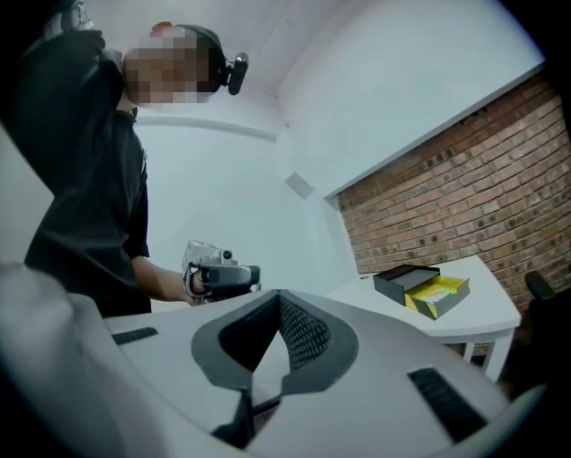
[request] Compute the depth of point [292, 185] in camera coordinates. Answer in a sentence.
[reply] From the lens, point [292, 185] is about 113.7 cm away.
[request] Compute the depth of point [318, 271] in camera coordinates. Answer in a sentence.
[reply] From the lens, point [318, 271] is about 103.7 cm away.
[request] Compute the depth of point [372, 157] in camera coordinates. Answer in a sentence.
[reply] From the lens, point [372, 157] is about 71.6 cm away.
[request] Compute the depth of point [290, 146] in camera coordinates. Answer in a sentence.
[reply] From the lens, point [290, 146] is about 116.1 cm away.
[request] Compute the depth of point [247, 235] in camera coordinates. Answer in a sentence.
[reply] From the lens, point [247, 235] is about 86.2 cm away.
